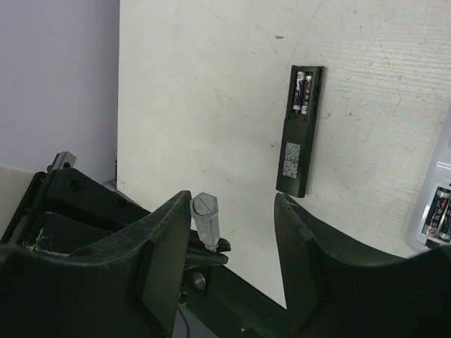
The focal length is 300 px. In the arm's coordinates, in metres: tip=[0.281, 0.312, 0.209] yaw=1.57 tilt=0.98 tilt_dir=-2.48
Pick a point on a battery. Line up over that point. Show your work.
Battery: at (443, 194)
Spot straight below the gripper: (231, 197)
Offset right in the picture ≈ 0.068 m
Offset up in the picture ≈ -0.023 m
Picture right, in the arm's axes = (cos(yaw), sin(yaw)) = (cos(1.57), sin(1.57)) = (0.001, 1.000)
Picture up, in the arm's axes = (-sin(yaw), cos(yaw)) = (-1.000, 0.001)
Move = offset right × picture right + offset up × picture up = 0.068 × (0.001, 1.000) + (-0.023) × (-1.000, 0.001) = (0.023, 0.068) m
Goal = tip + move = (0.281, 0.312) + (0.023, 0.068) = (0.304, 0.380) m
Length of the move = √(0.023² + 0.068²) = 0.072 m
Lined up before the move (within 0.02 m)? 0.072 ≥ 0.02, so no
